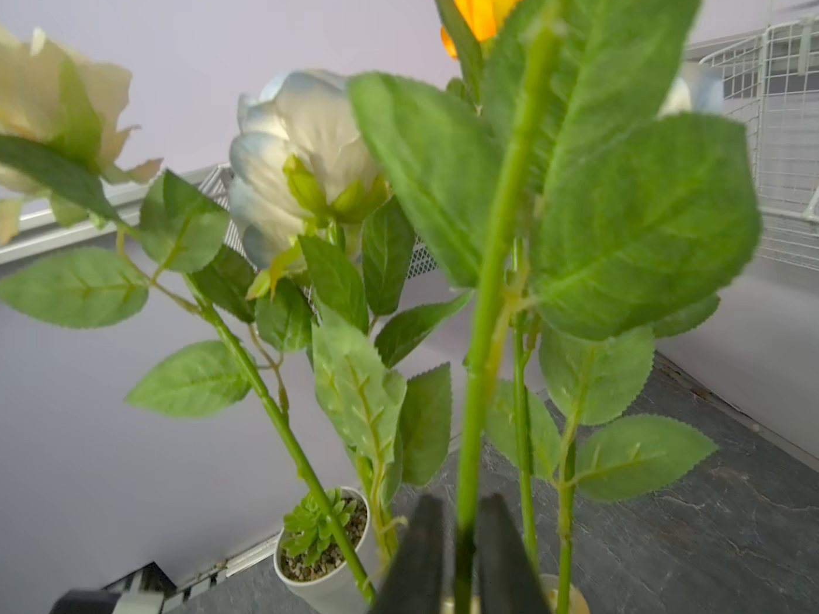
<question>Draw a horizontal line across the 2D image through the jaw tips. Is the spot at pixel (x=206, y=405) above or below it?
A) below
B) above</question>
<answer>B) above</answer>
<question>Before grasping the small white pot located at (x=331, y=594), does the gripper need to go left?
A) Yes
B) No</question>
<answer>A) Yes</answer>
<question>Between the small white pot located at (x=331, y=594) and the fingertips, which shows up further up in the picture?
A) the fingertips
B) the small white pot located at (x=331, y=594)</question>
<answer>A) the fingertips</answer>
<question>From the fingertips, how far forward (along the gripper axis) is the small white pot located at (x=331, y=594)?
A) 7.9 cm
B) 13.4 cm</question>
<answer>B) 13.4 cm</answer>
